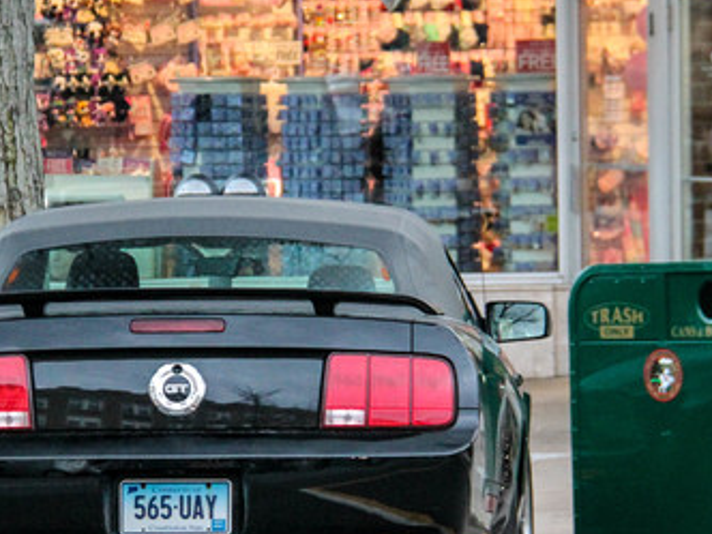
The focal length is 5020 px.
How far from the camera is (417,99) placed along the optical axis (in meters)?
31.7

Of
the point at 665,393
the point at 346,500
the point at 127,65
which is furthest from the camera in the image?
the point at 127,65

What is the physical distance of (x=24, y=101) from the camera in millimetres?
23294

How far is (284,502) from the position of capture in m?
13.3

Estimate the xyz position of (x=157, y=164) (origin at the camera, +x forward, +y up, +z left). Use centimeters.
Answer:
(3153, 65, 124)

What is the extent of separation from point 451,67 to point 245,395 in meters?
18.6

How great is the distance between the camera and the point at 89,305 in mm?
13781

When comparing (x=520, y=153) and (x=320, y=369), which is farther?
(x=520, y=153)

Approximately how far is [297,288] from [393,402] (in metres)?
1.30

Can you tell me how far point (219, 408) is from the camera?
1330cm

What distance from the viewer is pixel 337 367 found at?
13.3 metres

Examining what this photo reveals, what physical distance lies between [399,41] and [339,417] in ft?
60.8

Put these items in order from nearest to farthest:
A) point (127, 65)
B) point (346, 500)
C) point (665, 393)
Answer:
point (346, 500) → point (665, 393) → point (127, 65)

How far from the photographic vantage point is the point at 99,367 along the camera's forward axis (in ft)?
43.8

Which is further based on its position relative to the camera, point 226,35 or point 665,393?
point 226,35

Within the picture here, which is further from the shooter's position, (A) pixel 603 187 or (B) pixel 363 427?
(A) pixel 603 187

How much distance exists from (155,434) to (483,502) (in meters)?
1.01

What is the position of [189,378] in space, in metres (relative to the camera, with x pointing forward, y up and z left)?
(13.33, -0.30, 0.44)

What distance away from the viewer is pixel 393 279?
14907 millimetres

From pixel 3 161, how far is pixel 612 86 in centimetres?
922

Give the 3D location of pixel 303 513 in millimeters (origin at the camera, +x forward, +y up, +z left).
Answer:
(13268, -652, 139)

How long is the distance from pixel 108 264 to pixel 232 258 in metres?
0.39

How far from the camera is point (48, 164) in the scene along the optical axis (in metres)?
31.5
